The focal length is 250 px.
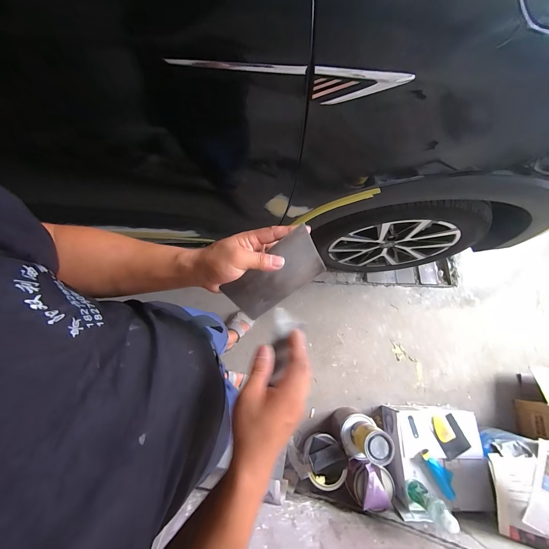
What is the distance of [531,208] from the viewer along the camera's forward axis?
0.74 meters

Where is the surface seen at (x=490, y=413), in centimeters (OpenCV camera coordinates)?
(108.1, 69.6, 124.8)

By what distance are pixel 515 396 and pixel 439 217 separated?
1.12 meters

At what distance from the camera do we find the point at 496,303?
139.7 cm

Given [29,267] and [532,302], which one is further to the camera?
[532,302]

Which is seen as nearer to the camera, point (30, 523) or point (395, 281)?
point (30, 523)

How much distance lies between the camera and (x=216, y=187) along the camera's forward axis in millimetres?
1008

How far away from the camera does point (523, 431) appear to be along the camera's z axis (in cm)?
113.9

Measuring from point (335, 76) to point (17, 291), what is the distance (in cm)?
51.4

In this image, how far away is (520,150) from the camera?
751 mm

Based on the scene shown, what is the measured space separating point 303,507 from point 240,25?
1.51m

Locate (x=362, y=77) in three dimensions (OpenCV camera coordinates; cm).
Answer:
(15.0, -33.4, 42.3)

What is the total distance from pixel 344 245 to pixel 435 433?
0.88 metres

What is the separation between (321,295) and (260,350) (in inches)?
44.99

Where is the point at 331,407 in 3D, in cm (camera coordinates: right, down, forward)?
(27.1, 64.0, 119.7)

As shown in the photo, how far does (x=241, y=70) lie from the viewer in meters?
0.42

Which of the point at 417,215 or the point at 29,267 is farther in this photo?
the point at 417,215

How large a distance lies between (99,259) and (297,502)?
4.120 feet

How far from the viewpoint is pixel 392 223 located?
0.89m

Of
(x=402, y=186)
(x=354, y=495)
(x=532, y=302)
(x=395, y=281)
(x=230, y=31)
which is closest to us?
(x=230, y=31)

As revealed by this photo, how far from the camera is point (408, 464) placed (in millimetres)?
1018

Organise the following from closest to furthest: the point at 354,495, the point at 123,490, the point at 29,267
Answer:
the point at 123,490 → the point at 29,267 → the point at 354,495

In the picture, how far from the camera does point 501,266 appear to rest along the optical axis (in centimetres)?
159.0
